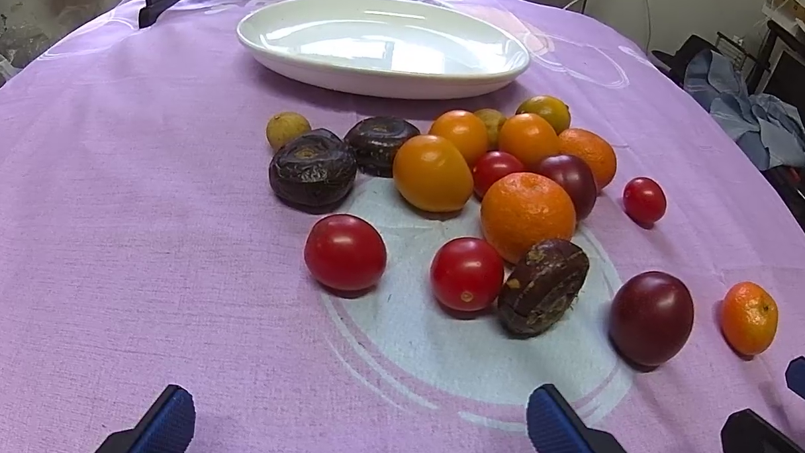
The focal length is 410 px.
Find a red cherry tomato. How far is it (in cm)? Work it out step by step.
Pixel: (466, 266)
Edge pixels: (430, 274), (504, 274)
Apparent size = 504 - 430 = 74 px
Physical size ≈ 2.9 cm
Distance = focal length * physical size / apparent size = 410 * 2.9 / 74 = 16.1 cm
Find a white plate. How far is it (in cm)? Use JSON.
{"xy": [359, 45], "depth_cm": 33.5}
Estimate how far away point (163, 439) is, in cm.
8.9
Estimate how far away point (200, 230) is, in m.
0.180
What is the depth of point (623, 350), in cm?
14.9
